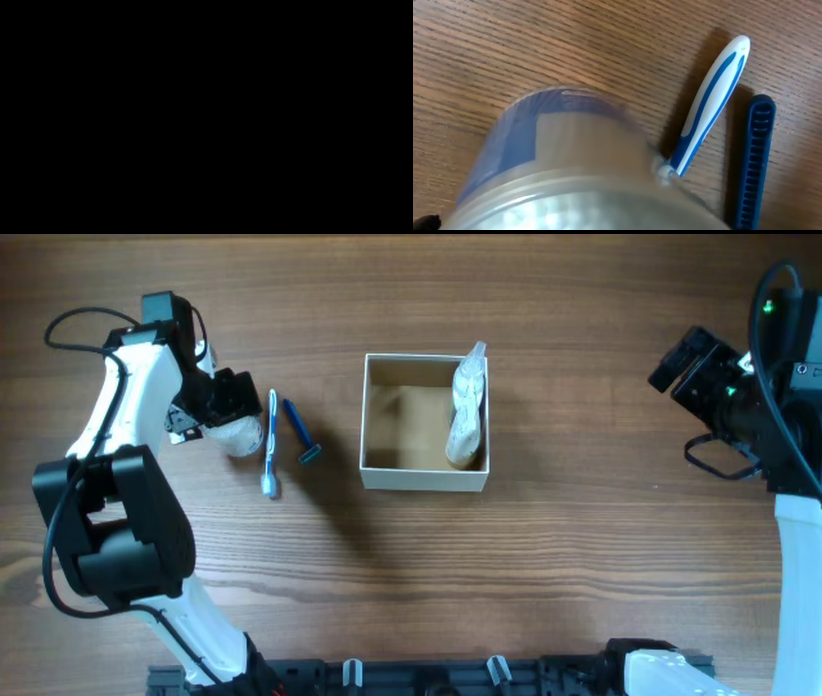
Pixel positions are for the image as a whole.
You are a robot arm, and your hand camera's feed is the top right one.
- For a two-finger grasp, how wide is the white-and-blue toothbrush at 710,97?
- 1.3cm
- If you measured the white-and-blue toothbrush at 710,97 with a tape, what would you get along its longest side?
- 6.6cm
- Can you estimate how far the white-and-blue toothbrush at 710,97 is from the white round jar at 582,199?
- 9.5cm
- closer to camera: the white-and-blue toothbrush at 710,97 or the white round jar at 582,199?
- The white round jar
